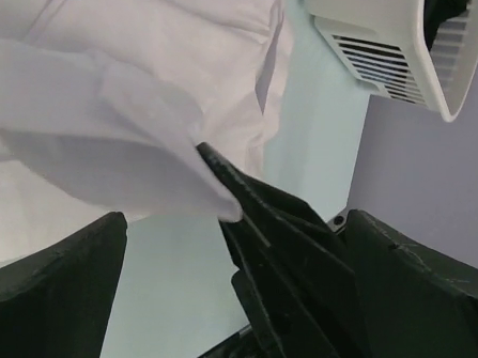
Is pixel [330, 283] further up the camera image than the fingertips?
No.

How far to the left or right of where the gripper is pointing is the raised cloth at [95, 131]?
That's 50 millimetres to the left.

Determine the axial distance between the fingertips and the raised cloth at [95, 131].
That'd be 25 millimetres.

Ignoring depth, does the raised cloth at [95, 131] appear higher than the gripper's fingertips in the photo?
Yes.

